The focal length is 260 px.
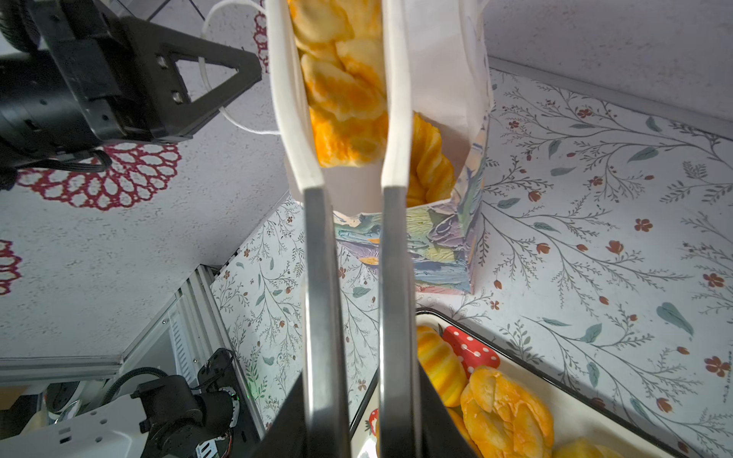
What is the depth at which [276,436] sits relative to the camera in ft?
0.197

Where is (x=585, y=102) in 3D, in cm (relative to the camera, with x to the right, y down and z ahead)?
(34.0, -17.3, 39.3)

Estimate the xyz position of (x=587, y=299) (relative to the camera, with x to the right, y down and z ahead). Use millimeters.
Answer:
(269, 86, 308)

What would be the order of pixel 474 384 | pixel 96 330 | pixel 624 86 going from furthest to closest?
1. pixel 96 330
2. pixel 624 86
3. pixel 474 384

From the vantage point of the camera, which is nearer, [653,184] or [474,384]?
[474,384]

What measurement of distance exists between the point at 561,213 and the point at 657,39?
9.24 inches

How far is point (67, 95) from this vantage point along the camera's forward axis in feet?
0.480

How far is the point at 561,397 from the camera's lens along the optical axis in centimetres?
27.7

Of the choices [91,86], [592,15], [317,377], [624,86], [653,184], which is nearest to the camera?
[317,377]

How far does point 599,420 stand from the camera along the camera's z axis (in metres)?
0.261

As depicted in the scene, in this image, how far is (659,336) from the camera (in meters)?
0.273

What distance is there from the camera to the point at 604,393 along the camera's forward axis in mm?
274

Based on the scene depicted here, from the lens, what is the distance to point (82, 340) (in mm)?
545

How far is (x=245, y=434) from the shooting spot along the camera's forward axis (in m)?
0.409

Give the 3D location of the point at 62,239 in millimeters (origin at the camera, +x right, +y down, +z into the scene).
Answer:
(-511, 27, 433)

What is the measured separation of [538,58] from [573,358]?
45.4 cm

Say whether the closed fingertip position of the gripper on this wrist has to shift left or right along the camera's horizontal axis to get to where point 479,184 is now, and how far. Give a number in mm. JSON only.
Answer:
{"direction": "right", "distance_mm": 80}

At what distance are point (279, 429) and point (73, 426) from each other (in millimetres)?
394

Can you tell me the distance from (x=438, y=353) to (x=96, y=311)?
2.238 feet

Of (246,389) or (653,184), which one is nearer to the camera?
(653,184)

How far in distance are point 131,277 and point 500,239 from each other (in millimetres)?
712

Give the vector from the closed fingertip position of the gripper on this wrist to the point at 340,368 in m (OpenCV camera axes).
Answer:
(-0.005, -0.017, -0.032)

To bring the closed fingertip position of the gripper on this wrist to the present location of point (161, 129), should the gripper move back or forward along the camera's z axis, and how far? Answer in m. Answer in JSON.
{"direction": "forward", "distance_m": 0.081}

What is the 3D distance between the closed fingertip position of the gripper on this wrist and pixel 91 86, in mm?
196

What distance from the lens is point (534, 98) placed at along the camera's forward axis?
42.9 cm

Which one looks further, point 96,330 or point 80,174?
point 96,330

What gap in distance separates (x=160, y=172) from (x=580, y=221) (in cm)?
67.9
